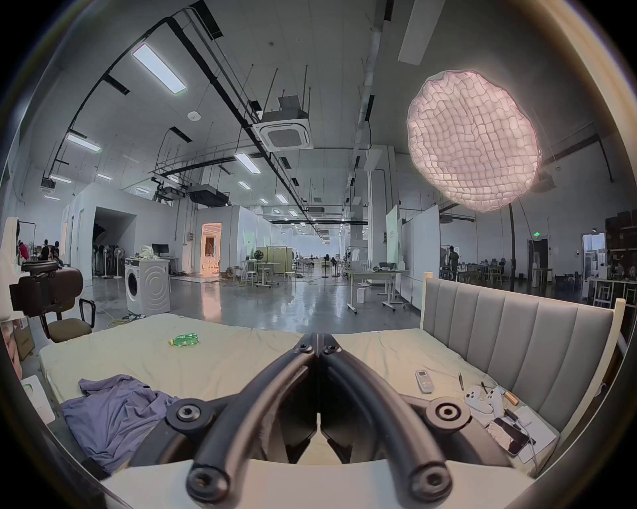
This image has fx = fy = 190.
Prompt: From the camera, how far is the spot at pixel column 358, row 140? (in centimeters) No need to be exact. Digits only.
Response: 458

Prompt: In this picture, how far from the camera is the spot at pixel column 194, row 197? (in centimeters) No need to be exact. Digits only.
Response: 611

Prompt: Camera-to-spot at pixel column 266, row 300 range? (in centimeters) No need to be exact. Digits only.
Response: 399

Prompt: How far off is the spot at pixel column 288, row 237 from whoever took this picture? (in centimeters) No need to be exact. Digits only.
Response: 744

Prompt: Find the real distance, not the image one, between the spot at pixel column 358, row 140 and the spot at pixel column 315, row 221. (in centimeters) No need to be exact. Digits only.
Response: 371

